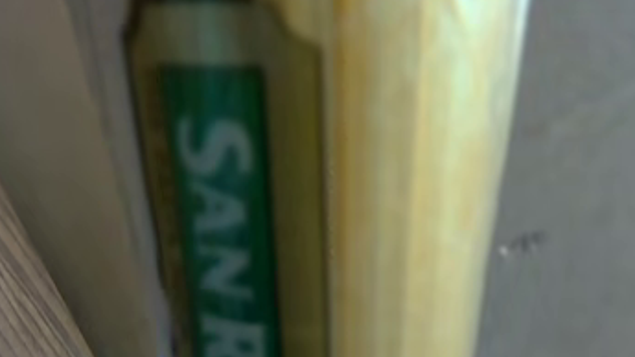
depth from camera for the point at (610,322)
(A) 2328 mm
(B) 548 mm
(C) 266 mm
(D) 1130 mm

(C)

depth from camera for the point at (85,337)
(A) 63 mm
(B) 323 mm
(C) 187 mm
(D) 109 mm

(B)

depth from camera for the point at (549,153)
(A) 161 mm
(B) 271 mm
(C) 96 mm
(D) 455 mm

(B)

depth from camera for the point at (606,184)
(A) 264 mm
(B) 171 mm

(A)

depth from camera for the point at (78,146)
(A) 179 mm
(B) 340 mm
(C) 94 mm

(B)

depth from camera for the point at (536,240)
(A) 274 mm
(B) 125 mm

(A)

